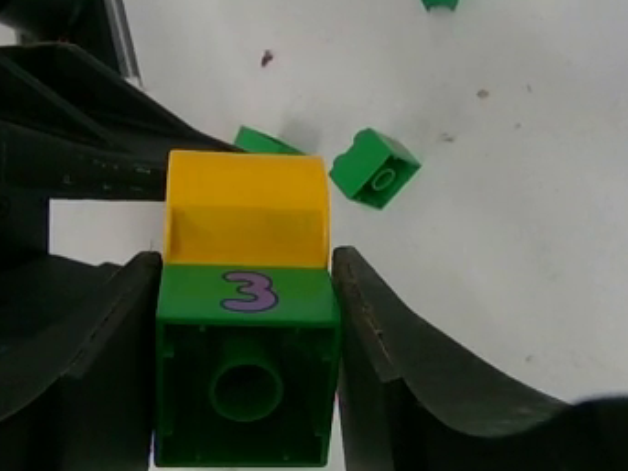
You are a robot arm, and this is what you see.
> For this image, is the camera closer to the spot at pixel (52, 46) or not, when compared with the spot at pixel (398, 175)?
yes
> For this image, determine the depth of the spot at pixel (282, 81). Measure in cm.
About 42.2 cm from the camera.
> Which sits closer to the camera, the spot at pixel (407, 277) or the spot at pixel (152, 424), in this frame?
The closer one is the spot at pixel (152, 424).
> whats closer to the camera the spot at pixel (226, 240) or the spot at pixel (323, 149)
The spot at pixel (226, 240) is closest.
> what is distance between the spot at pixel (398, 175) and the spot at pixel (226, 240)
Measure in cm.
My estimate is 23.4 cm.
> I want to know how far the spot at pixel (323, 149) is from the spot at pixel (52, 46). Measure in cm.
Around 22.1 cm, point to point.
